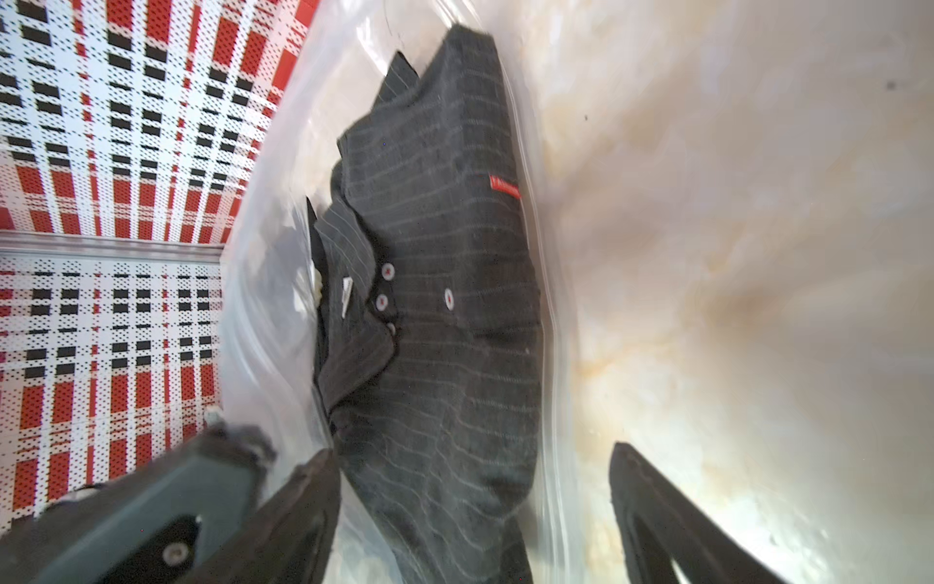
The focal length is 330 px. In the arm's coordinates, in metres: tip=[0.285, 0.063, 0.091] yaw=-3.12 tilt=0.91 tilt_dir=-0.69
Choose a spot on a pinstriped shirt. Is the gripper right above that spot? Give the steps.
Pinstriped shirt: at (429, 386)
Where the gripper would land: (593, 414)
Error right in the image ≈ -0.095 m
Error up in the image ≈ 0.002 m
Image right, in the arm's axes = (cos(yaw), sin(yaw)) = (cos(-3.12), sin(-3.12)) = (-1.000, -0.022)
Image up, in the arm's axes = (-sin(yaw), cos(yaw)) = (0.022, -1.000)
Move = error right × image right + error up × image up = -0.095 × (-1.000, -0.022) + 0.002 × (0.022, -1.000) = (0.095, 0.000) m
Target = tip + move = (0.285, 0.063) + (0.095, 0.000) = (0.380, 0.063) m
Distance to move = √(0.095² + 0.000²) = 0.095 m
Lined up (within 0.02 m)? 0.095 ≥ 0.02, so no
